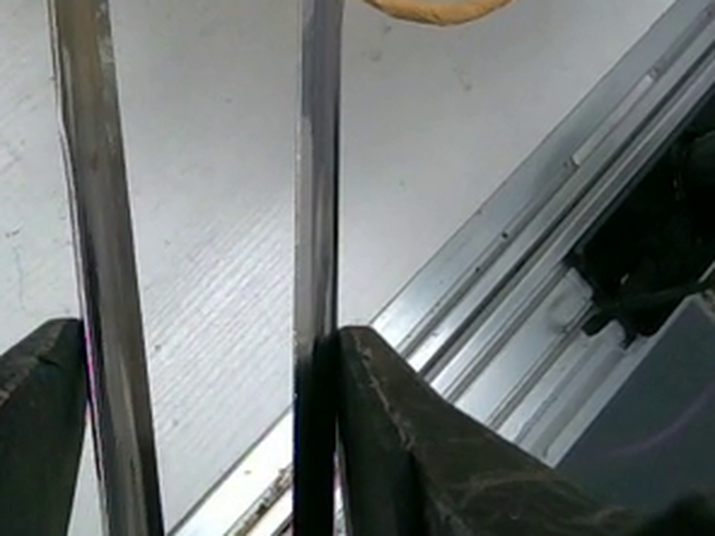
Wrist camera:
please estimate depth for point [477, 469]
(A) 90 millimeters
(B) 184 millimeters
A
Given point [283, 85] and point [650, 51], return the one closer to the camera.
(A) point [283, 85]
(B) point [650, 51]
A
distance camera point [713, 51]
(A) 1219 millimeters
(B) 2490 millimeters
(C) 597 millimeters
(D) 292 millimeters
C
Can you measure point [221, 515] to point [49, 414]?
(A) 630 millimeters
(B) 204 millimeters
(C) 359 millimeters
C
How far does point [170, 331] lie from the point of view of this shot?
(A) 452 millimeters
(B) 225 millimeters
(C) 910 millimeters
A
